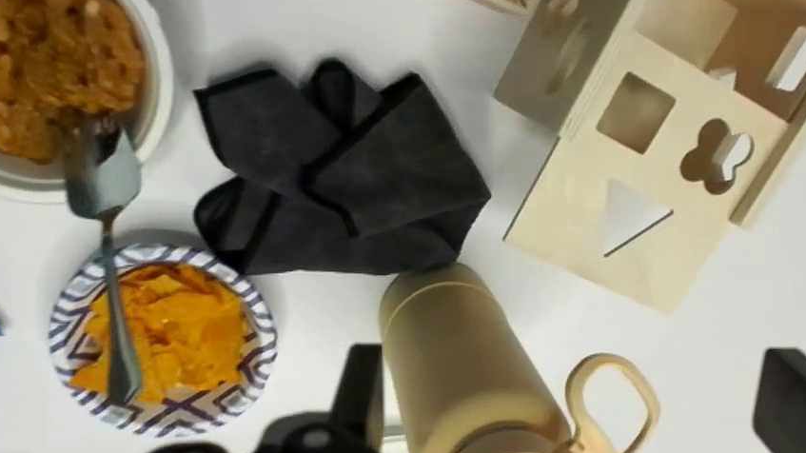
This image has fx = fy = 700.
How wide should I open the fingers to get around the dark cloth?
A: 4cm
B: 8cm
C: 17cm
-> C: 17cm
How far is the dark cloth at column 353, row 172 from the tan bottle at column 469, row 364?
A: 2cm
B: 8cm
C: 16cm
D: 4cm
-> C: 16cm
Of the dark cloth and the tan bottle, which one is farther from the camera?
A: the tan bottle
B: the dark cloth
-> B: the dark cloth
